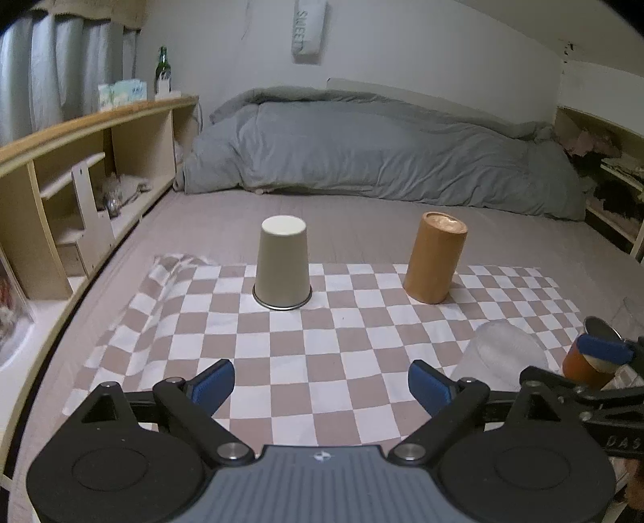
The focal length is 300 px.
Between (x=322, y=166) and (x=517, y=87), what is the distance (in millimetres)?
1304

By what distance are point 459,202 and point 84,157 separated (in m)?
1.330

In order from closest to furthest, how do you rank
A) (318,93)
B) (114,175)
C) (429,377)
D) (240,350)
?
(429,377) → (240,350) → (114,175) → (318,93)

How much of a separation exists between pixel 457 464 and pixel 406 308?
1.245ft

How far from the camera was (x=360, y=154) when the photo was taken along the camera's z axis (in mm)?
945

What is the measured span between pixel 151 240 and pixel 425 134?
106.4 centimetres

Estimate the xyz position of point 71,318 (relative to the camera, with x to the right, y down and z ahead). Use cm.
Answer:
(-43.2, 4.4, 38.9)

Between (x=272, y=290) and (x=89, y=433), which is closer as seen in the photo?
(x=89, y=433)

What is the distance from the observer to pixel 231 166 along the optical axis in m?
0.864

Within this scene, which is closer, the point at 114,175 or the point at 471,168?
the point at 114,175

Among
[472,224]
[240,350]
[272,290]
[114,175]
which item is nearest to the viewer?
[240,350]

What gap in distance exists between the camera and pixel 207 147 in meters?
0.832

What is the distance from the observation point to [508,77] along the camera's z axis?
1056 mm

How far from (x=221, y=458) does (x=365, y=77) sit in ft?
4.744

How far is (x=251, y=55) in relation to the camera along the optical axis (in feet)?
3.126

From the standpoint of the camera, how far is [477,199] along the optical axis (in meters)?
1.046

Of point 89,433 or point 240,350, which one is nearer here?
point 89,433

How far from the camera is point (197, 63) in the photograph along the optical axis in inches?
36.57

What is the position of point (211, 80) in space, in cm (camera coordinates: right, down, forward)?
(-47.1, -91.8, 99.3)

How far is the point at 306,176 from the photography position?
3.008ft

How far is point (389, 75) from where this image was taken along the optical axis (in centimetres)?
107.6

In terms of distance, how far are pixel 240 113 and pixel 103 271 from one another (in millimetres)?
743

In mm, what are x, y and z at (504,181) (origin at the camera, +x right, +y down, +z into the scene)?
(788, -480, 1049)
